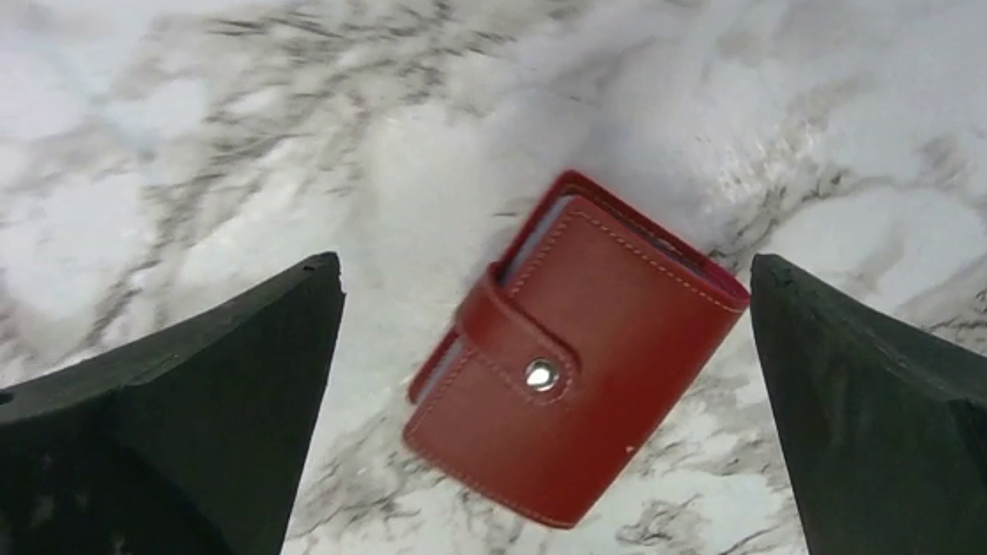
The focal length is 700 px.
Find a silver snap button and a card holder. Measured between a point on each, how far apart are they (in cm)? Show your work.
Silver snap button: at (540, 372), depth ≈ 21.2 cm
Card holder: at (584, 334), depth ≈ 21.1 cm
Gap across the image ≈ 1.8 cm
Depth gap = 21.2 - 21.1 = 0.1 cm
Total distance = sqrt(gap across the image^2 + depth gap^2) = sqrt(1.8^2 + 0.1^2) = 1.8 cm
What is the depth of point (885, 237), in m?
0.236
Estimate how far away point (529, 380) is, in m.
0.213
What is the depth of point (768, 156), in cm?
23.0
